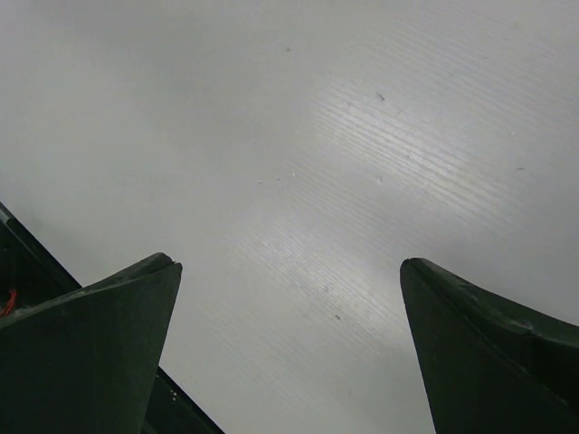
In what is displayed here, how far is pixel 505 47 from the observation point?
0.26 meters

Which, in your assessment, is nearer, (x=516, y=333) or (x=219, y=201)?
(x=516, y=333)

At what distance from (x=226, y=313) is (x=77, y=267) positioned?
0.18m

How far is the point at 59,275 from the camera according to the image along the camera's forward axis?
412 millimetres

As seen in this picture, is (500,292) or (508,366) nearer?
(508,366)

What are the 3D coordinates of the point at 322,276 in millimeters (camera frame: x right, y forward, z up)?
(26, 304, -46)

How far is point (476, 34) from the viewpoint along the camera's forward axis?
0.885 ft

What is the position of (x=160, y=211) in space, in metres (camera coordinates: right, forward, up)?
(-0.121, 0.368, 0.005)

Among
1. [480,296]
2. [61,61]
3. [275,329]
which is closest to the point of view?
[480,296]

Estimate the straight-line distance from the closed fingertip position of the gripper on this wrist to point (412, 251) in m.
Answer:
0.16

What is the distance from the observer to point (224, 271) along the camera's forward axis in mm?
338

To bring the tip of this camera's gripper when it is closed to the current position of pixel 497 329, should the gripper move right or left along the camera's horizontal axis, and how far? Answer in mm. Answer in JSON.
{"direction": "right", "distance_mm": 45}

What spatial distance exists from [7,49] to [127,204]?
272 mm

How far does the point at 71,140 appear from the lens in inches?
16.40

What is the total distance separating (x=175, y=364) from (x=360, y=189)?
0.23 meters

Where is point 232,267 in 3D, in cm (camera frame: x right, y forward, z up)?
(-4.9, 33.5, -4.3)

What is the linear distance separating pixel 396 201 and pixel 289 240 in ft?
0.30

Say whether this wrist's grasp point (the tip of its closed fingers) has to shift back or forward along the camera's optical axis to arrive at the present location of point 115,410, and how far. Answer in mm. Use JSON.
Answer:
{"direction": "back", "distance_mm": 51}

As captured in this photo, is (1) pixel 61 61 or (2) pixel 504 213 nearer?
(2) pixel 504 213

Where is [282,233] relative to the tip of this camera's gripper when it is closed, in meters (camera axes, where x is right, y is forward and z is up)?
(-0.005, 0.170, 0.004)

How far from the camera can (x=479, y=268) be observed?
262 mm

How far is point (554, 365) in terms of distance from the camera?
0.211 ft

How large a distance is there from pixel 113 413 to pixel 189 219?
266 mm

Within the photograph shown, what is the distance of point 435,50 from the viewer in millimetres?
280

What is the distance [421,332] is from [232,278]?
228 mm

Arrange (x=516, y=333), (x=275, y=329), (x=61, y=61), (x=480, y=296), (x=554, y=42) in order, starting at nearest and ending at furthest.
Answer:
(x=516, y=333) < (x=480, y=296) < (x=554, y=42) < (x=275, y=329) < (x=61, y=61)

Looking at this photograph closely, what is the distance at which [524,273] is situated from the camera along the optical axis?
252 mm
